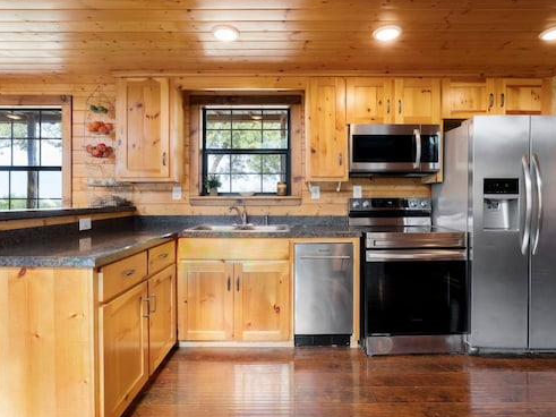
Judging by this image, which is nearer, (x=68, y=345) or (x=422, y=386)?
(x=68, y=345)

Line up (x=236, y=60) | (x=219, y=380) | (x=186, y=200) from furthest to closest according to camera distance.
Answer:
1. (x=186, y=200)
2. (x=236, y=60)
3. (x=219, y=380)

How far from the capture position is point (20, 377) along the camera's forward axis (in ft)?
5.20

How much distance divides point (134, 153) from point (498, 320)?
319 centimetres

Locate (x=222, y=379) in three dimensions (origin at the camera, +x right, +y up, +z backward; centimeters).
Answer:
(-35, -109, -230)

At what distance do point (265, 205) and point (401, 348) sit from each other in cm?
165

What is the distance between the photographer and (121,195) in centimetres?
335

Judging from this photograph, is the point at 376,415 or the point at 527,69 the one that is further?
the point at 527,69

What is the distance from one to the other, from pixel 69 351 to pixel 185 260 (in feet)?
3.86

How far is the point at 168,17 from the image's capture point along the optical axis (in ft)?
7.09

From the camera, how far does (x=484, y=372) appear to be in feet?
7.68

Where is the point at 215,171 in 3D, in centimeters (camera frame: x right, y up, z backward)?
(-60, 36, -341)

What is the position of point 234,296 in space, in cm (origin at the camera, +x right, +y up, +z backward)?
(-33, -67, -272)

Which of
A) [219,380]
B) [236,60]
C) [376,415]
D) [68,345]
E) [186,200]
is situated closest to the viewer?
[68,345]

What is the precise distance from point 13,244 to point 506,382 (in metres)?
3.00

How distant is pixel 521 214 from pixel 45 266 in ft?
9.68

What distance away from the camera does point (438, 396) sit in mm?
2066

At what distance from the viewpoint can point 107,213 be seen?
287cm

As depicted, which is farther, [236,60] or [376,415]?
[236,60]

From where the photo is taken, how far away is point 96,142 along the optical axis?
134 inches

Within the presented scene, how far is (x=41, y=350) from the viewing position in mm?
1583

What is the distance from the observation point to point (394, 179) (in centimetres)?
328

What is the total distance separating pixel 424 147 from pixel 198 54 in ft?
6.53
